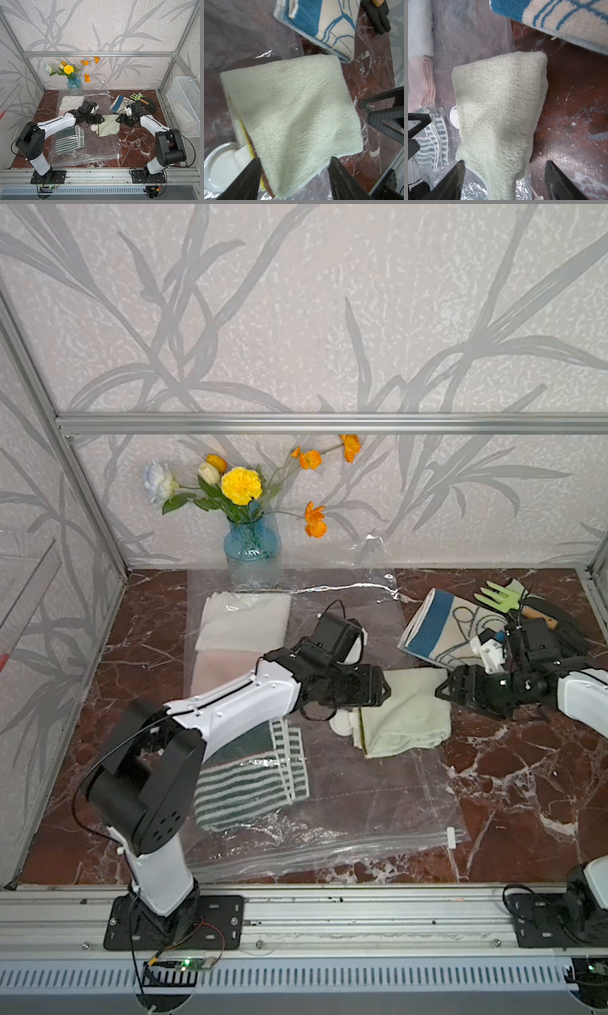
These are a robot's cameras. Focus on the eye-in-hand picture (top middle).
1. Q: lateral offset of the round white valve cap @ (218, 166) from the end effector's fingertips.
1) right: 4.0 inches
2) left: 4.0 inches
2
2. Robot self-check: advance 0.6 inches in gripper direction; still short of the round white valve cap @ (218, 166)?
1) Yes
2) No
1
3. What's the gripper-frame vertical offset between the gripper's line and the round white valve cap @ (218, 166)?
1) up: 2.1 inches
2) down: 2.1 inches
2
